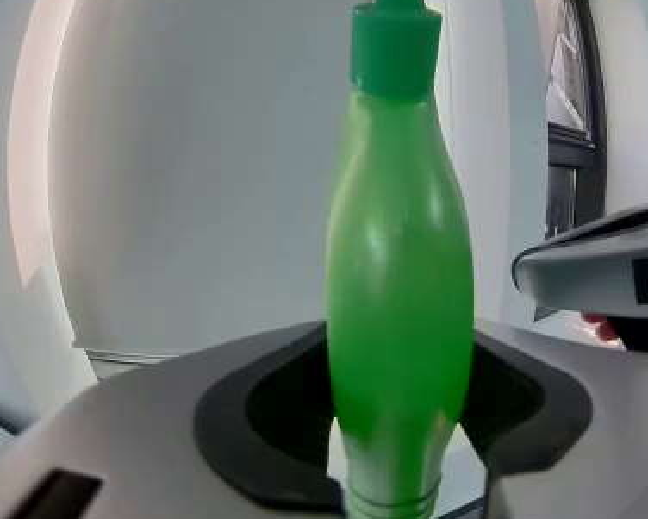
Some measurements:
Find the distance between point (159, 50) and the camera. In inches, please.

13

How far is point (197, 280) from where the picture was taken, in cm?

44

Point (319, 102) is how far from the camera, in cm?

40

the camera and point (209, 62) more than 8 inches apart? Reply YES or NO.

YES

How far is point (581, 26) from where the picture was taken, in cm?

42

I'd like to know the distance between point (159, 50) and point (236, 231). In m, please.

0.34

